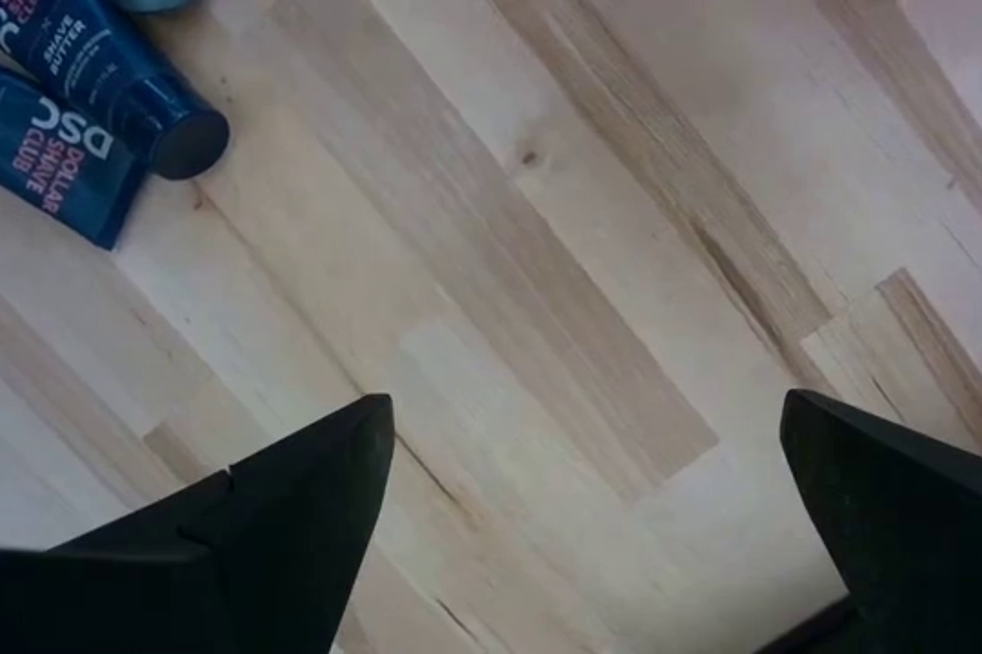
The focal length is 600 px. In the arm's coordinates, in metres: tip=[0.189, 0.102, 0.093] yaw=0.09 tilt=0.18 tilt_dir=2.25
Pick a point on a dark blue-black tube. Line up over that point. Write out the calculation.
Dark blue-black tube: at (42, 151)
Going straight down, the gripper lands at: (606, 319)
Error right in the image ≈ -0.190 m
Error up in the image ≈ 0.057 m
Image right, in the arm's axes = (cos(yaw), sin(yaw)) = (cos(0.09), sin(0.09)) = (0.996, 0.090)
Image up, in the arm's axes = (-sin(yaw), cos(yaw)) = (-0.090, 0.996)
Move = error right · image right + error up · image up = -0.190 · (0.996, 0.090) + 0.057 · (-0.090, 0.996) = (-0.194, 0.040) m
Goal = tip + move = (0.189, 0.102) + (-0.194, 0.040) = (-0.005, 0.142) m
Distance to move = √((-0.194)² + 0.040²) = 0.198 m
Lined up before moving (within 0.02 m)? 0.198 ≥ 0.02, so no
